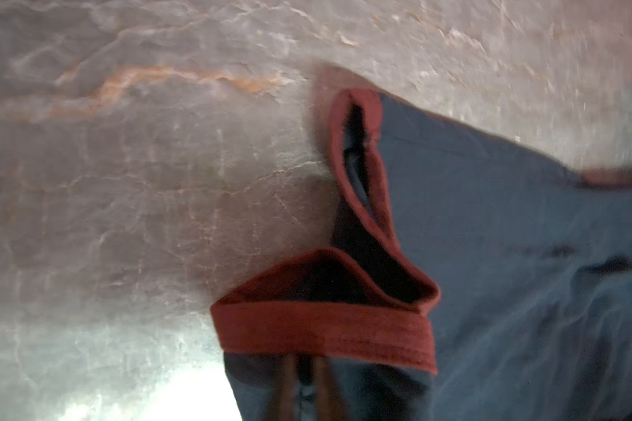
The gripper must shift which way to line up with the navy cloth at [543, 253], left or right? right
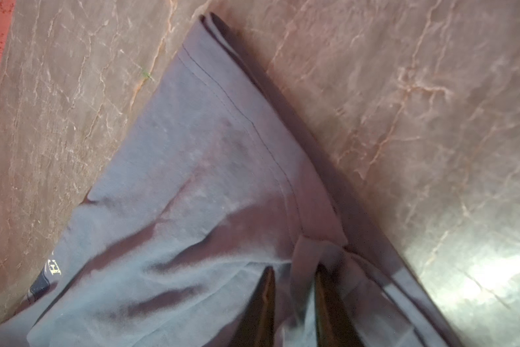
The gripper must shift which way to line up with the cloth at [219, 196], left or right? left
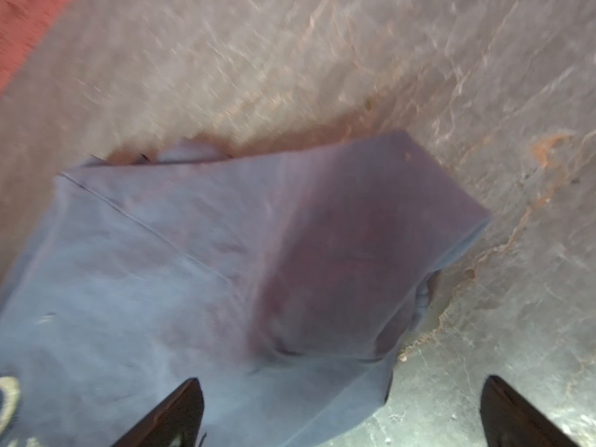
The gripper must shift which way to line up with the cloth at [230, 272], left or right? left
